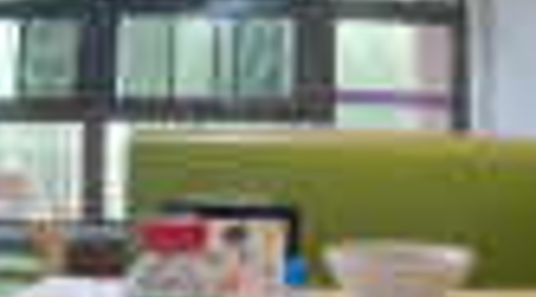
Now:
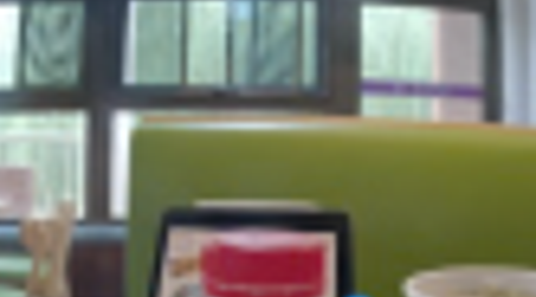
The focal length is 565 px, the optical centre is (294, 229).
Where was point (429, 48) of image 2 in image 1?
[403, 60]
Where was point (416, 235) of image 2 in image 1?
[369, 228]
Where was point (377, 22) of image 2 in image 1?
[353, 37]
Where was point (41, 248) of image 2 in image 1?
[46, 247]
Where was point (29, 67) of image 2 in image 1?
[27, 80]
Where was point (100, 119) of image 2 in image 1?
[93, 129]
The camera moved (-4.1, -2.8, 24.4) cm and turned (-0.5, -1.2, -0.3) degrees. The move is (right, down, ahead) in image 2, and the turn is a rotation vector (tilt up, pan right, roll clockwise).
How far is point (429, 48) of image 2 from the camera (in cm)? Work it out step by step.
In image 1: (403, 60)
Lens distortion: too large to triangulate
Depth by eye ≈ 310.5 cm
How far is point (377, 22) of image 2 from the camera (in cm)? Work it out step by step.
In image 1: (353, 37)
Lens distortion: too large to triangulate
Depth by eye ≈ 306.2 cm
